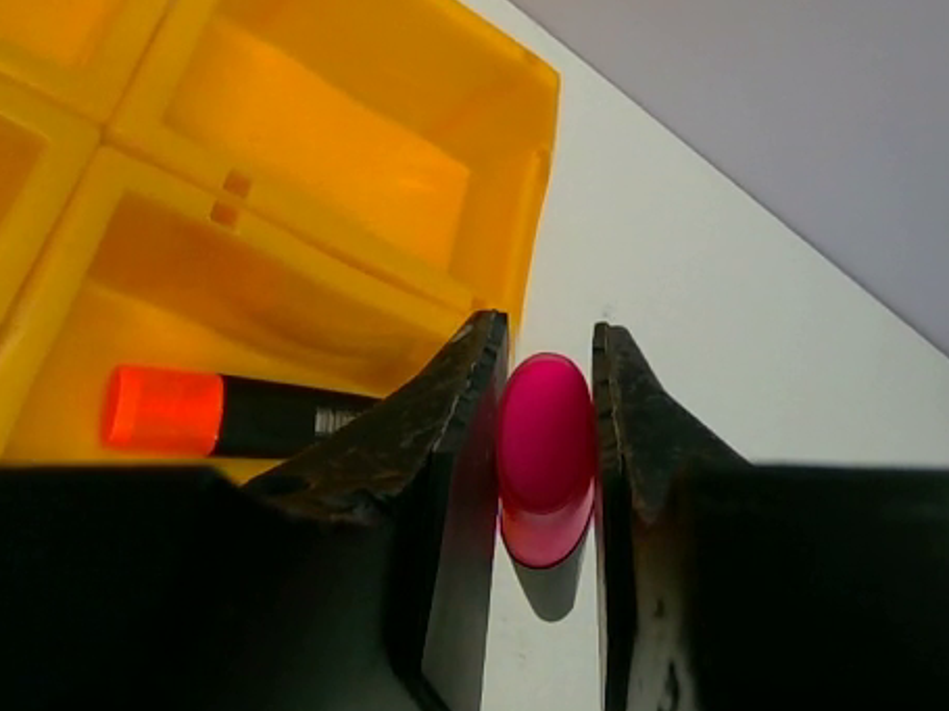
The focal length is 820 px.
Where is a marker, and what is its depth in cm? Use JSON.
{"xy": [186, 413], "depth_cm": 25.9}
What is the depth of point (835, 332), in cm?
62.0
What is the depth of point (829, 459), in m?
0.563
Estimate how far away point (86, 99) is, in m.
0.207
